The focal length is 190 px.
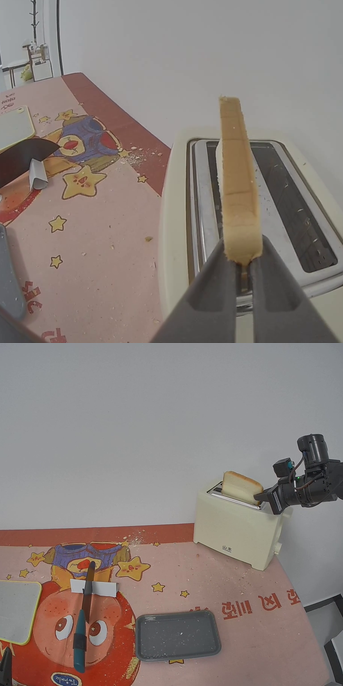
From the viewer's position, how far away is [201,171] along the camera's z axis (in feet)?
0.51

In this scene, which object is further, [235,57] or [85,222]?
[85,222]

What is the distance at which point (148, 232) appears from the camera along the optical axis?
296mm

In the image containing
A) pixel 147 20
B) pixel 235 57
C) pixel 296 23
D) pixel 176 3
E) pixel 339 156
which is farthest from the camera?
pixel 147 20

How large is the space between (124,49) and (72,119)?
0.24 metres

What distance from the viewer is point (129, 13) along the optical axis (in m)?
0.39

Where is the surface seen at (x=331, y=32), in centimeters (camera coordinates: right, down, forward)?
(13.5, -12.5, 10.4)

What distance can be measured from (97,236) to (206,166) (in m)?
0.22

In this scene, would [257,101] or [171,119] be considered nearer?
[257,101]

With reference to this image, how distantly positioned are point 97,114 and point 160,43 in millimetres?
325

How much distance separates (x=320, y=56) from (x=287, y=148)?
0.10 meters

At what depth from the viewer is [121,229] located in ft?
0.99

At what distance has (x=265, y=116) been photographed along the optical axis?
20.8 cm

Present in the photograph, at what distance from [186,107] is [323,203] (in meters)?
0.27

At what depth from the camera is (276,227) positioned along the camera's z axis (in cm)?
10.8

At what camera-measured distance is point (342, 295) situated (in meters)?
0.07

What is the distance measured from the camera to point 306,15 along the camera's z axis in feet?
0.38

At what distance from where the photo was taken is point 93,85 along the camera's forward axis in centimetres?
77.8

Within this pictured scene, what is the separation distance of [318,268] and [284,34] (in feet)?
0.70

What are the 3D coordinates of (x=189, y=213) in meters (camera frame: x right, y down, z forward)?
(0.011, 0.027, 0.126)

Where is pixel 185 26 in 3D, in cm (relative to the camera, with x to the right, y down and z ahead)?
(0.6, -22.2, 25.7)

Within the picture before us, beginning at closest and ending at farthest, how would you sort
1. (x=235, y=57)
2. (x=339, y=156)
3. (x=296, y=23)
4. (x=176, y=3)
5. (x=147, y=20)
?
(x=296, y=23), (x=339, y=156), (x=235, y=57), (x=176, y=3), (x=147, y=20)
